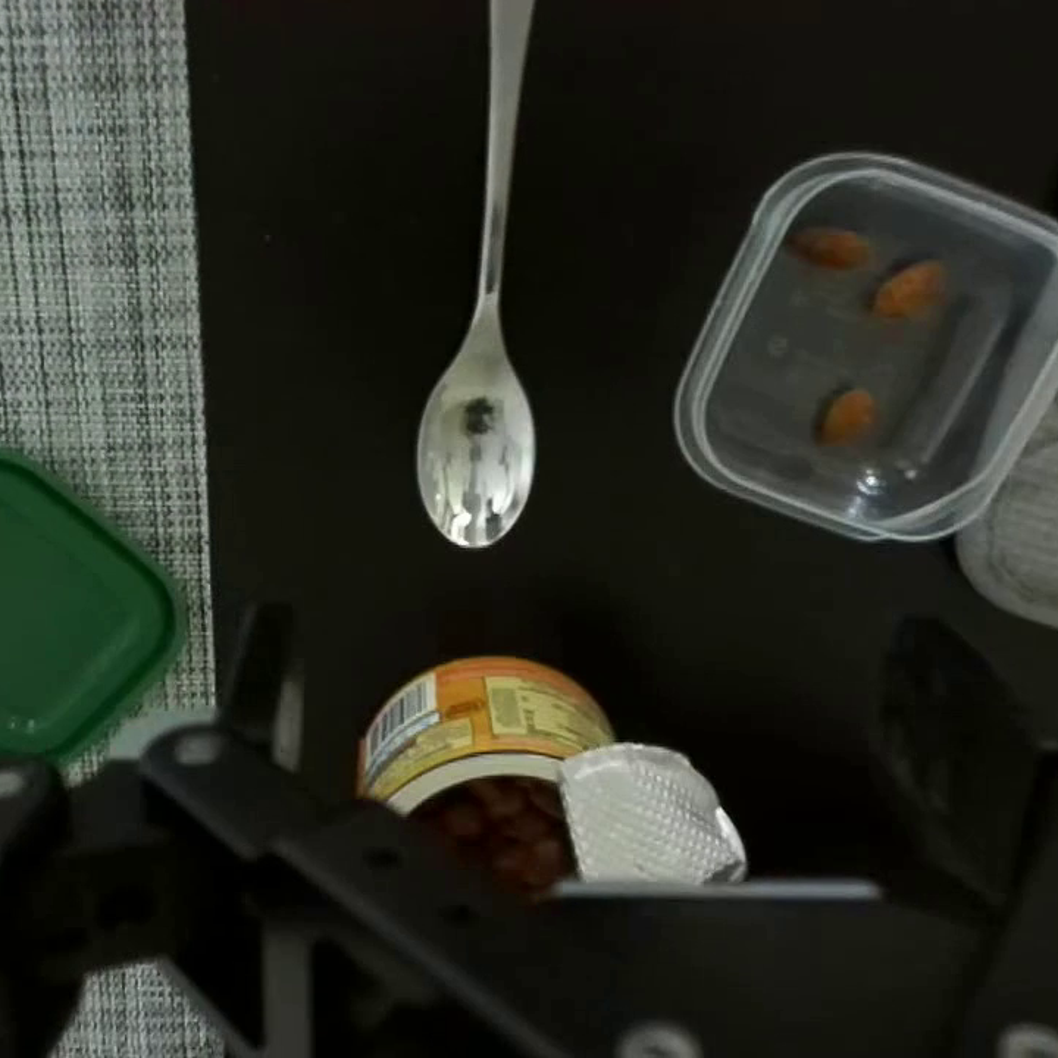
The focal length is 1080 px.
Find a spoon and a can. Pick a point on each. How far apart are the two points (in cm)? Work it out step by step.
Spoon: pixel (475, 420), depth ~ 30.8 cm
Can: pixel (488, 717), depth ~ 29.7 cm
Difference across the image ~ 8.3 cm
Depth difference = 30.8 - 29.7 = 1.1 cm
Distance = sqrt(difference across the image**2 + depth difference**2) = sqrt(8.3**2 + 1.1**2) = 8.4 cm
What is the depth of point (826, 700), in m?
0.342
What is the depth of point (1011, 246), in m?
0.268
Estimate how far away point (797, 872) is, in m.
0.363
